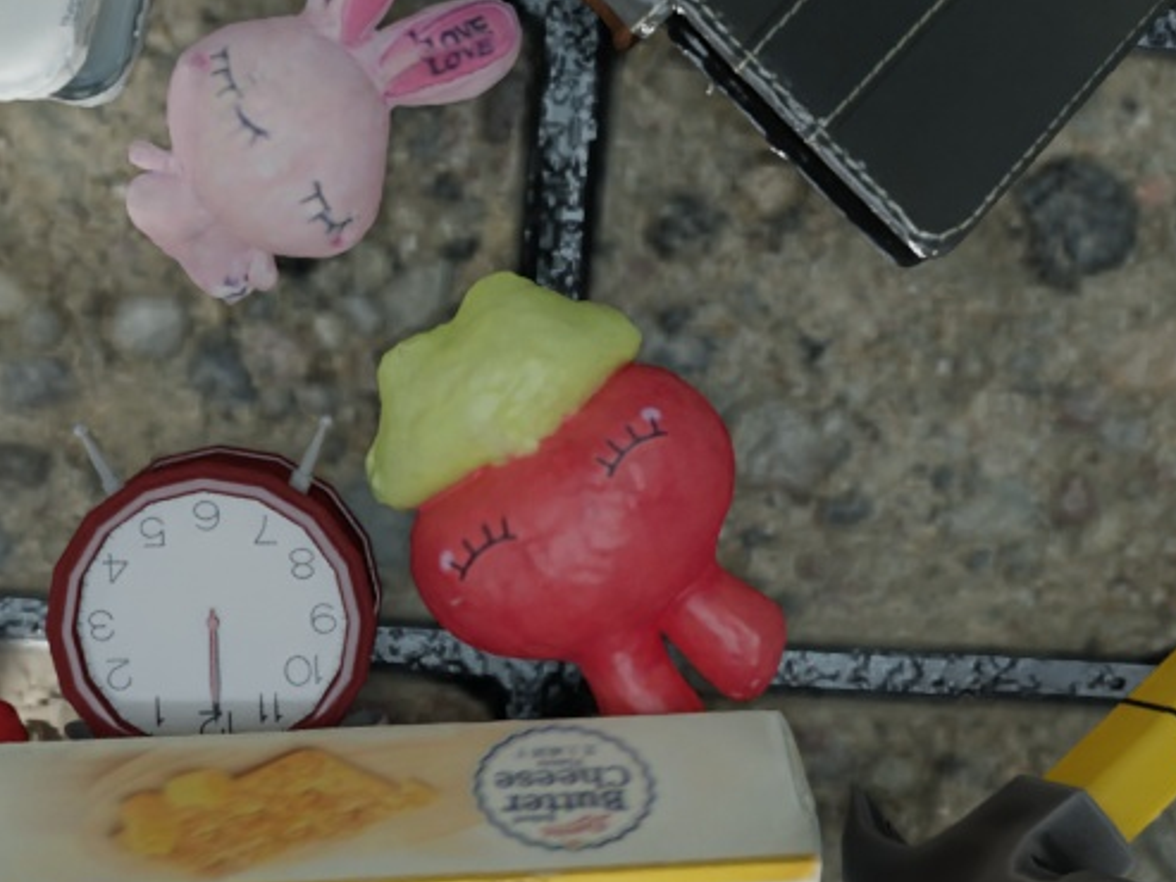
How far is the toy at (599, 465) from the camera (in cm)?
57.0
